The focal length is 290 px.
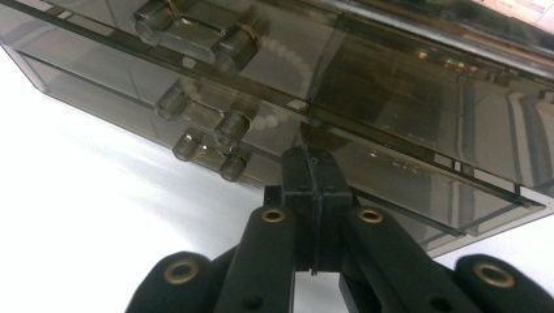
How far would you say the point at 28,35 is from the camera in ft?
0.407

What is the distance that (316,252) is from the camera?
0.080 meters

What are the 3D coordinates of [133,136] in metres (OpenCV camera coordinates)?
(-0.081, -0.011, 0.161)

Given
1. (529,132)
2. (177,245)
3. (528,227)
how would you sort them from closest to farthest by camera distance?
(529,132) < (177,245) < (528,227)

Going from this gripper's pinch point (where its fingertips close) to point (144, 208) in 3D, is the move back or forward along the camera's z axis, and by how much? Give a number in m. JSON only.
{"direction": "forward", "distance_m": 0.028}

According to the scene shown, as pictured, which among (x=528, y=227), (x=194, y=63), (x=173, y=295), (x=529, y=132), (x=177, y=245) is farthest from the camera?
(x=528, y=227)

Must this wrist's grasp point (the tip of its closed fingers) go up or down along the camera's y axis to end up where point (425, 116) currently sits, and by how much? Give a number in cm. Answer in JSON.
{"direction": "up", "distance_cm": 1.8}

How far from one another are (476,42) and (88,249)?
159 mm

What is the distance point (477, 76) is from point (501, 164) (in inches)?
1.30

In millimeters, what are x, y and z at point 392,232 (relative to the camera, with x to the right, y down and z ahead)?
(27, 18, 65)

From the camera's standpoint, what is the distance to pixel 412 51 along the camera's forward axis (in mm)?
67

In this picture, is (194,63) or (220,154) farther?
(220,154)

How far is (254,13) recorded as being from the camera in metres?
0.074

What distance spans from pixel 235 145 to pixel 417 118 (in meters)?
0.074

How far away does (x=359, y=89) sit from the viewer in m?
0.081

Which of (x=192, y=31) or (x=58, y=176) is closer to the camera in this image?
(x=192, y=31)

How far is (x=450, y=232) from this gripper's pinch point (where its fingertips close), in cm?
6.7

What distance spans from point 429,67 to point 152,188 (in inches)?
5.24

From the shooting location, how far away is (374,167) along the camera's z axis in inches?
4.04

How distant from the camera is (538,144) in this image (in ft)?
0.242

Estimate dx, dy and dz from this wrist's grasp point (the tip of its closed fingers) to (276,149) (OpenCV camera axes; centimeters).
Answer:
(-0.9, -0.9, 0.3)

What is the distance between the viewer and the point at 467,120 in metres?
0.076

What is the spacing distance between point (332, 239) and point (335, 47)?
0.169 ft

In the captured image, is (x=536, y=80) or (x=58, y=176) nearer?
(x=536, y=80)

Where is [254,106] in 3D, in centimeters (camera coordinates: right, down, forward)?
(-0.8, -1.8, 10.2)

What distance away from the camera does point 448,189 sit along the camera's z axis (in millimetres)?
98

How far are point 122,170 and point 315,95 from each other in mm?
114
